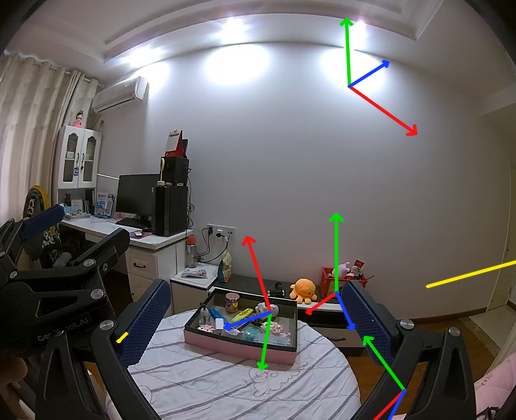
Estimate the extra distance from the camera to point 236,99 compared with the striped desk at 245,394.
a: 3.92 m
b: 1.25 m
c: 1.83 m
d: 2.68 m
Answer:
b: 1.25 m
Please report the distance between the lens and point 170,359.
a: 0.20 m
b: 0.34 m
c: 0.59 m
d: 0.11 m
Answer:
b: 0.34 m
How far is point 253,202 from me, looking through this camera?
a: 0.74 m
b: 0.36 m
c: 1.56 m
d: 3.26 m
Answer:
c: 1.56 m
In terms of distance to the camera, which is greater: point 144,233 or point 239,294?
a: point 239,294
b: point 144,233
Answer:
b: point 144,233
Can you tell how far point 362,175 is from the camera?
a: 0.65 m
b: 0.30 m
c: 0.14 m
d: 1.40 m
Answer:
d: 1.40 m
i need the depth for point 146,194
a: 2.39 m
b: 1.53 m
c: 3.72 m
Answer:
b: 1.53 m
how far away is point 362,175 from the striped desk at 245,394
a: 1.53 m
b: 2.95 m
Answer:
a: 1.53 m
